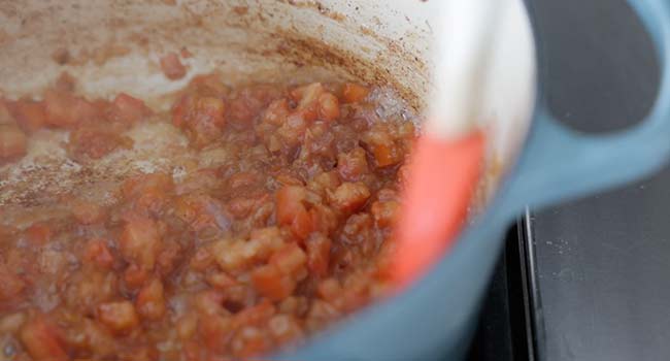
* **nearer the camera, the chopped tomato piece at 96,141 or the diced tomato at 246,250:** diced tomato
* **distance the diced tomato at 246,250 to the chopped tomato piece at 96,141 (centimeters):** 8.2
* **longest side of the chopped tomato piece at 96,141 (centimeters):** 2.1
